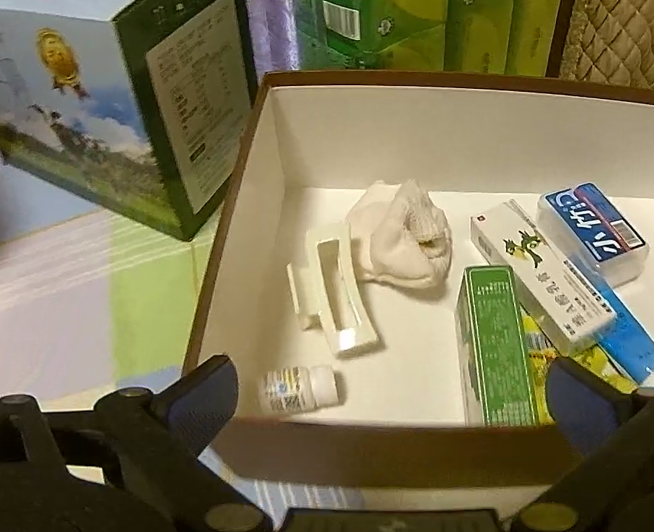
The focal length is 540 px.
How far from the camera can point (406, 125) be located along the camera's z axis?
1.358 ft

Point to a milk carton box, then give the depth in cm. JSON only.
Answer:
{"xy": [103, 78], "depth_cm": 33.5}

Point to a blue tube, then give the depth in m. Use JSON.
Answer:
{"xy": [626, 335], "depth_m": 0.355}

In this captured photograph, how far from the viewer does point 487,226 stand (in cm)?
40.8

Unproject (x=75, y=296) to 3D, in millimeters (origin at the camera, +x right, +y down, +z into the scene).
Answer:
(-220, 28, 436)

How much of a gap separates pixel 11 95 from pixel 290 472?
40.1cm

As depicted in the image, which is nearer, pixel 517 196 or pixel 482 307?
pixel 482 307

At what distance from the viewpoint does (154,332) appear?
412mm

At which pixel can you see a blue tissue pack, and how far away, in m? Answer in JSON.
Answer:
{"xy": [594, 226], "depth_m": 0.389}

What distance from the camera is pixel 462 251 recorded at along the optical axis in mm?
434

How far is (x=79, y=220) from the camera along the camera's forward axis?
0.488 metres

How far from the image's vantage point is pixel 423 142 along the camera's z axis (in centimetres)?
42.7

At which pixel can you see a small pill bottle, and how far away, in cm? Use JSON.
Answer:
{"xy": [294, 388], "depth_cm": 34.2}

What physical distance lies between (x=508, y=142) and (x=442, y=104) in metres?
0.067

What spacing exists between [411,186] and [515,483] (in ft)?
0.748

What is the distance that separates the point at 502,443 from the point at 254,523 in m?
0.200

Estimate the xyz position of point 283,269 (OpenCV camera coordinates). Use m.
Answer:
(-0.035, 0.003, 0.432)

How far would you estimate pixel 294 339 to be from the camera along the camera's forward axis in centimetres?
40.0

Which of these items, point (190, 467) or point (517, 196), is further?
point (517, 196)

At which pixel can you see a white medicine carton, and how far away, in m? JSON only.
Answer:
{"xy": [540, 277], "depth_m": 0.367}

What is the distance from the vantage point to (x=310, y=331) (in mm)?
401

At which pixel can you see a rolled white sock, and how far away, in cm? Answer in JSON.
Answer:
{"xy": [410, 237], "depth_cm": 37.6}
